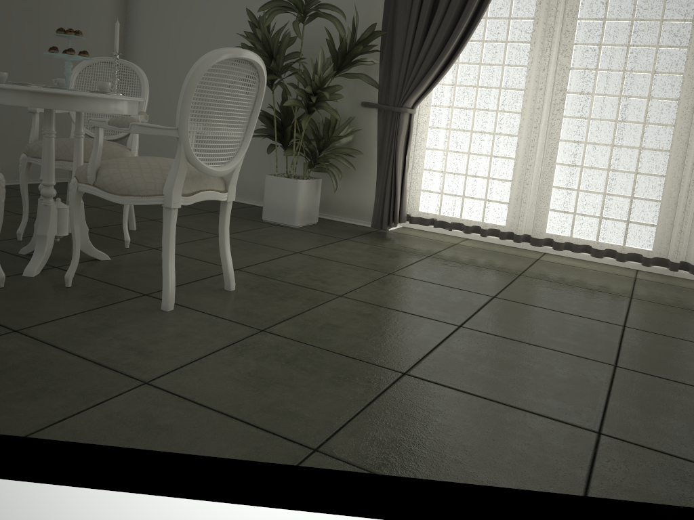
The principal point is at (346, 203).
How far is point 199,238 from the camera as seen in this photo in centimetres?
373

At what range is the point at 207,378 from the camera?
183 cm

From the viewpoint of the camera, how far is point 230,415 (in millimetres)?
1629

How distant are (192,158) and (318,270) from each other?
115 cm

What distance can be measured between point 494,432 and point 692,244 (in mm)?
2694

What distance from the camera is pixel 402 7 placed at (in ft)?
13.9

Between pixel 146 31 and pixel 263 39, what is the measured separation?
2276 mm

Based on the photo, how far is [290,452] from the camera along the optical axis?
4.85ft

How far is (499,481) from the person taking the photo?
56.9 inches

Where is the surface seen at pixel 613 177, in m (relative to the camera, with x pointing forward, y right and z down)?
(3.81, 1.69, -0.17)

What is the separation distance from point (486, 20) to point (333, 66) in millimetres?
1118

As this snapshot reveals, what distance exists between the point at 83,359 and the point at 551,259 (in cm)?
322

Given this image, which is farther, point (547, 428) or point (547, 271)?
point (547, 271)

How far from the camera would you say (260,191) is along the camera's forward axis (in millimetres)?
5246

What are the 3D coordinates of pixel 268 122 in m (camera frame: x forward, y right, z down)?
(4.69, -0.61, -0.64)

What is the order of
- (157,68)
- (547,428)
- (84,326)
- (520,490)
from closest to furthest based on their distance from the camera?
(520,490)
(547,428)
(84,326)
(157,68)

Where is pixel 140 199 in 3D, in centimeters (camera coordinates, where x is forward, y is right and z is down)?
(236, -81, -2)

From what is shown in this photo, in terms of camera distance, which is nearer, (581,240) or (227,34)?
(581,240)

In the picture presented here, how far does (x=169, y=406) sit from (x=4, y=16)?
440cm

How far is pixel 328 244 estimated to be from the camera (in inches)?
155

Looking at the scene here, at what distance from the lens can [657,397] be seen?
2.02 metres

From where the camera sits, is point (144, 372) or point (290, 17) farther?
point (290, 17)

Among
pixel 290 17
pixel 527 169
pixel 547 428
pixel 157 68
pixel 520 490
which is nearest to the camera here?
pixel 520 490
